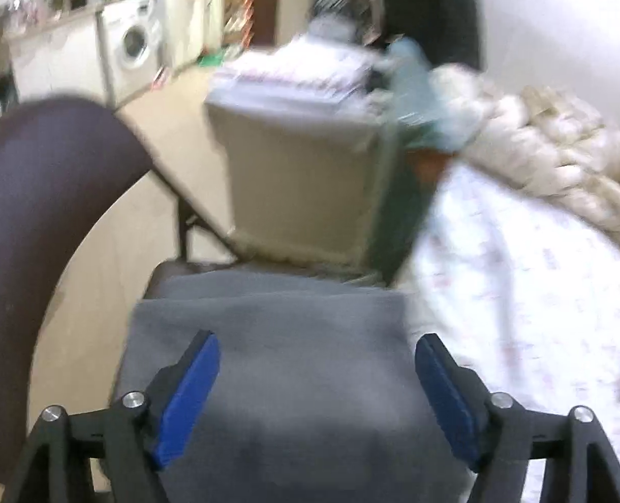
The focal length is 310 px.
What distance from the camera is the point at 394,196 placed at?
415 mm

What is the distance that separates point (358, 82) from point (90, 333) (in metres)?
1.069

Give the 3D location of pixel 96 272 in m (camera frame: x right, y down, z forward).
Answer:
(-0.802, 0.076, 0.977)

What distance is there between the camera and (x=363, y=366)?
23.5 cm

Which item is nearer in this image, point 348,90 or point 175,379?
point 175,379

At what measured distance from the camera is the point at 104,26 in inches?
52.33

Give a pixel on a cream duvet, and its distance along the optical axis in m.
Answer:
(569, 158), 0.647 m

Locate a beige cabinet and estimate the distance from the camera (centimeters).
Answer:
(305, 173), 63.1 centimeters

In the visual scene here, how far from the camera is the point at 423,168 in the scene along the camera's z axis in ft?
1.170

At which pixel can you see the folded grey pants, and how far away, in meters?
[295,387], 0.209 meters

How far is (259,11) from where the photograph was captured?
100.50 inches

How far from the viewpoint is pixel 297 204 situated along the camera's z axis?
0.701 m

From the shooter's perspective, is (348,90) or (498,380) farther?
(348,90)

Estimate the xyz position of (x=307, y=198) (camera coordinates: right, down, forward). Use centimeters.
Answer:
(-0.5, -11.6, 67.9)

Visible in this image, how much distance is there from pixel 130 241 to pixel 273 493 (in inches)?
45.68

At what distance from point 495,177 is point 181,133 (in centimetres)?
160.0

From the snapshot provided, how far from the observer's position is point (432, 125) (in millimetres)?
313

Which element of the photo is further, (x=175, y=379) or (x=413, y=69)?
(x=413, y=69)

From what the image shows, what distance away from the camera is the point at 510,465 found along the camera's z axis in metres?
0.044

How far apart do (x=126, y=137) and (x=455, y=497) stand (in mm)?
490
